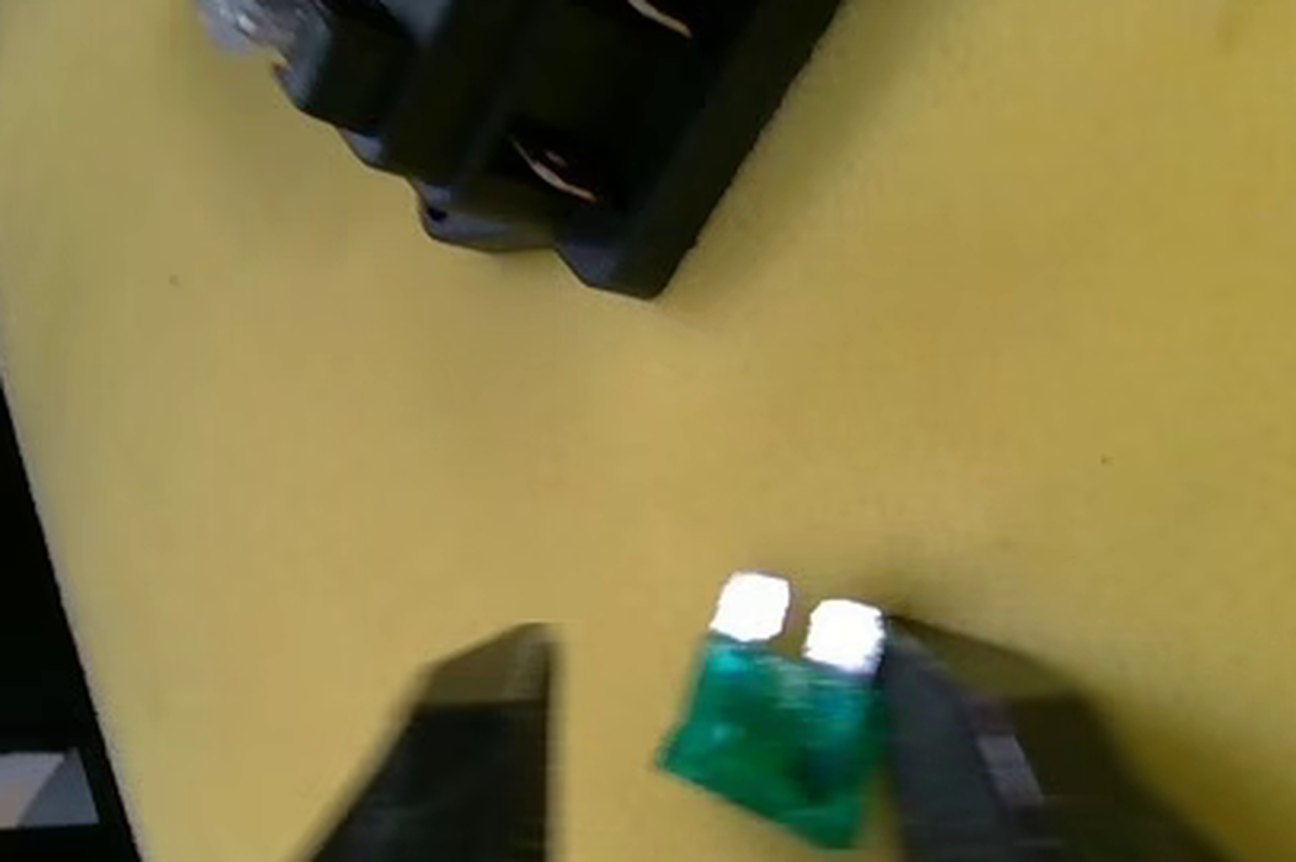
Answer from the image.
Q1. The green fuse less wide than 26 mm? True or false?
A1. true

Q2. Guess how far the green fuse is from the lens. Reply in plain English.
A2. As far as I can tell, the green fuse is 98 mm from the camera.

